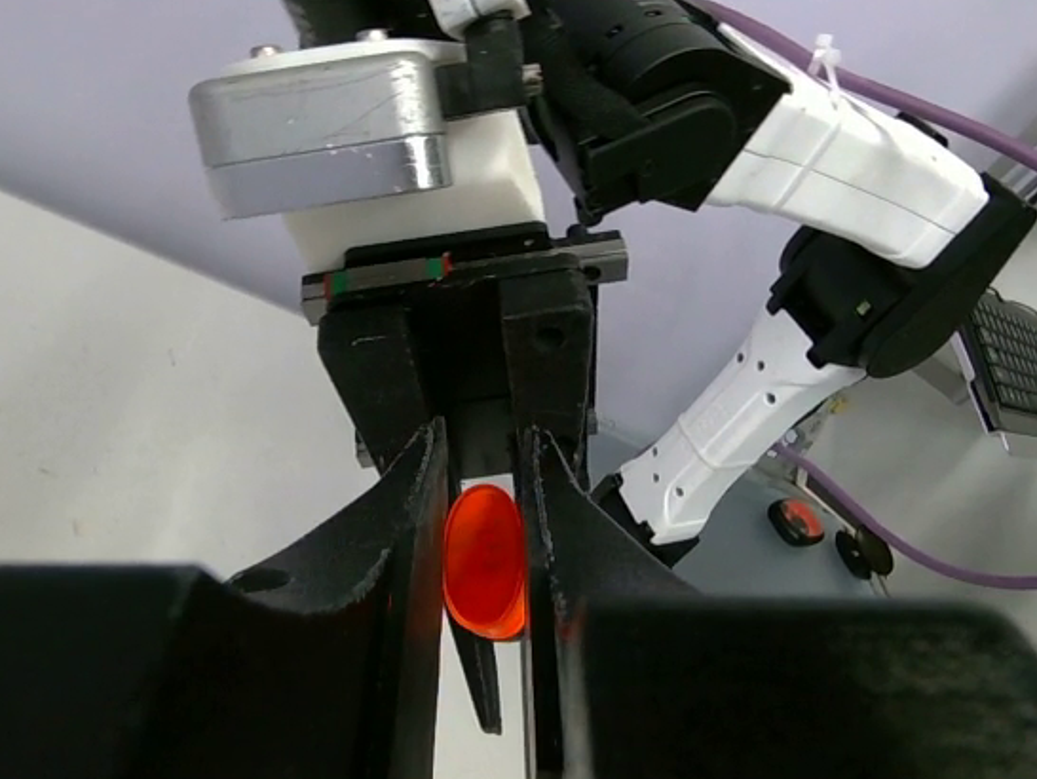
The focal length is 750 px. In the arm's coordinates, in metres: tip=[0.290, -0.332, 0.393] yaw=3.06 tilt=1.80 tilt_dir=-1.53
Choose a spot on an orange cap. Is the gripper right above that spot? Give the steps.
Orange cap: at (483, 531)
Going straight down, the gripper lands: below the picture
Offset right in the picture ~ 0.001 m
Offset up in the picture ~ -0.019 m (as if seen from straight overhead; perspective puts the point's pixel above the landing spot)
Picture right, in the arm's axes = (cos(yaw), sin(yaw)) = (cos(3.06), sin(3.06)) = (-0.997, 0.082)
Picture up, in the arm's axes = (-sin(yaw), cos(yaw)) = (-0.082, -0.997)
Move = offset right * picture right + offset up * picture up = 0.001 * (-0.997, 0.082) + (-0.019) * (-0.082, -0.997) = (0.001, 0.019) m
Goal = tip + move = (0.290, -0.332) + (0.001, 0.019) = (0.291, -0.313) m
Distance to move = sqrt(0.001**2 + 0.019**2) = 0.019 m
Lined up (within 0.02 m)? 0.019 < 0.02, so yes
